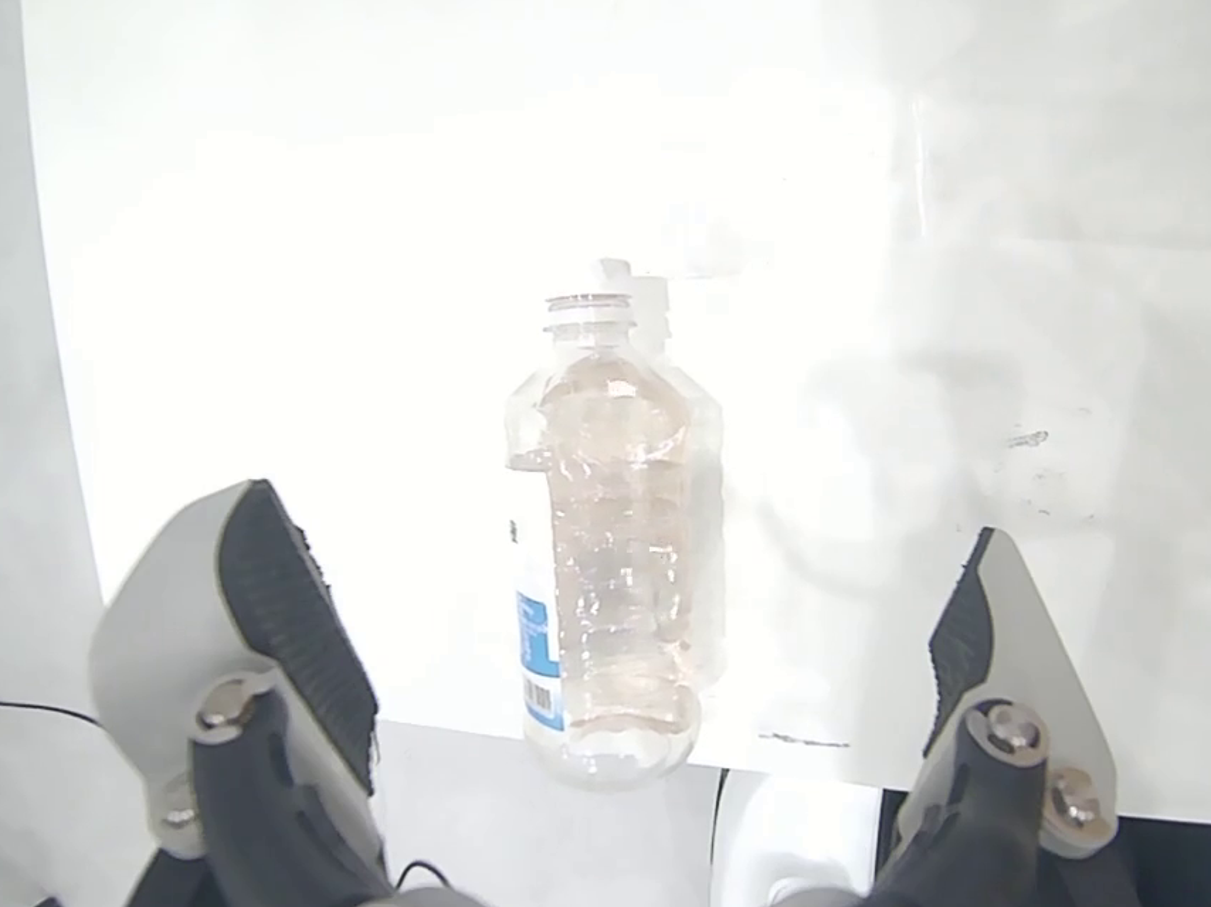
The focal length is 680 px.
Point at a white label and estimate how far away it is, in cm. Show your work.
Position in the image: (531, 513)
Edges: (526, 473), (545, 730)
Apparent span = sqrt((545 - 526)^2 + (730 - 473)^2) = 258 px
Actual span ≈ 9.0 cm
Distance = focal length * actual span / apparent span = 680 * 9.0 / 258 = 23.7 cm
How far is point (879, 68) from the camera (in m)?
0.221
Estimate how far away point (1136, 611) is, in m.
0.243
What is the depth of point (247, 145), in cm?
27.2
